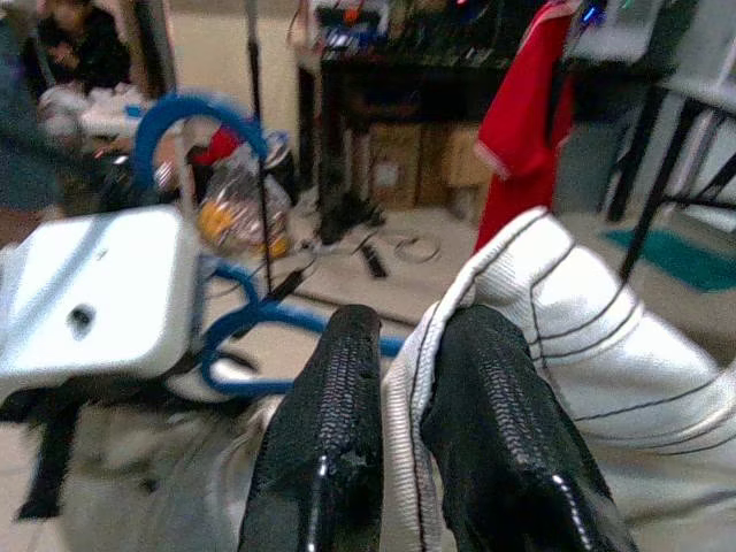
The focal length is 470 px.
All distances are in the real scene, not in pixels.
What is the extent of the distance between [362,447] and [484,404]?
0.060ft

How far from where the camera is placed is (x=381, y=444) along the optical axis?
63 mm

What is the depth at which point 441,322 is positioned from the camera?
0.089m

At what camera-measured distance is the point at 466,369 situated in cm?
7.2

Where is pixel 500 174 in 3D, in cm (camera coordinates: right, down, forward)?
(28.5, -20.9, 99.5)

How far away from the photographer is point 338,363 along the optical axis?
71mm

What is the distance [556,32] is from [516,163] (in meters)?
0.285

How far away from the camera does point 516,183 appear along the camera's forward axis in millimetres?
1005

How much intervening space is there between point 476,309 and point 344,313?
0.082 feet

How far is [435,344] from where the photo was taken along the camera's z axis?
3.38 inches

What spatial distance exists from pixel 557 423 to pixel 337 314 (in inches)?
1.70

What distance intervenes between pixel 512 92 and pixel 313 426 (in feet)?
3.389

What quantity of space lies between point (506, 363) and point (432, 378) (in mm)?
18

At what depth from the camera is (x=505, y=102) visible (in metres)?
0.971

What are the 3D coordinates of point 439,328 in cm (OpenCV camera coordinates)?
(1.4, 1.1, 8.8)

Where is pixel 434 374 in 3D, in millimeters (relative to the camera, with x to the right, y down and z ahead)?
(12, 19, 85)

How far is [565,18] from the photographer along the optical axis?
0.966 metres

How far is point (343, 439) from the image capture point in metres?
0.059
